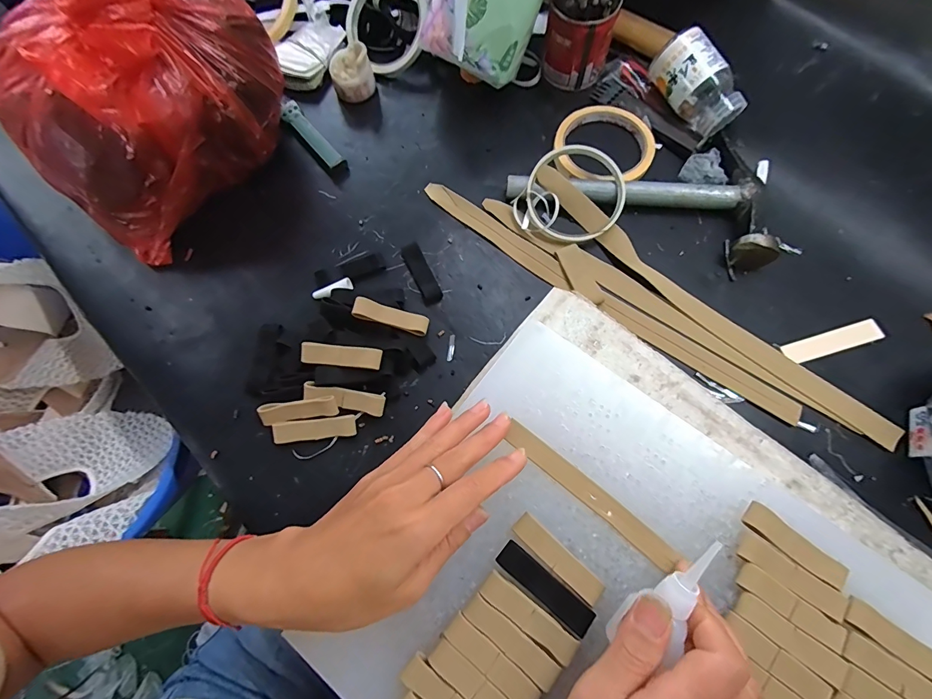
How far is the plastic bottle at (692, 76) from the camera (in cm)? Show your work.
Edges: (667, 43), (729, 124)
True size ~ 9.4 cm
Size in the image = sqrt((729 - 667)**2 + (124 - 43)**2) = 102 px
Focal length ~ 400 px
Depth = focal length * true size / size in the image = 400 * 9.4 / 102 = 36.9 cm
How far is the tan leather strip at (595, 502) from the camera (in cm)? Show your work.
Edges: (510, 428), (676, 565)
True size ~ 13.7 cm
Size in the image = sqrt((676 - 510)**2 + (565 - 428)**2) = 215 px
Depth = focal length * true size / size in the image = 400 * 13.7 / 215 = 25.5 cm
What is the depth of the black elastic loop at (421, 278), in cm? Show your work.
Edges: (406, 245), (436, 303)
True size ~ 5.8 cm
Size in the image = sqrt((436 - 406)**2 + (303 - 245)**2) = 65 px
Depth = focal length * true size / size in the image = 400 * 5.8 / 65 = 35.7 cm
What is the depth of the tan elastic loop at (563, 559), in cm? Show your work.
Edges: (517, 520), (599, 598)
True size ~ 6.9 cm
Size in the image = sqrt((599 - 517)**2 + (598 - 520)**2) = 113 px
Depth = focal length * true size / size in the image = 400 * 6.9 / 113 = 24.4 cm
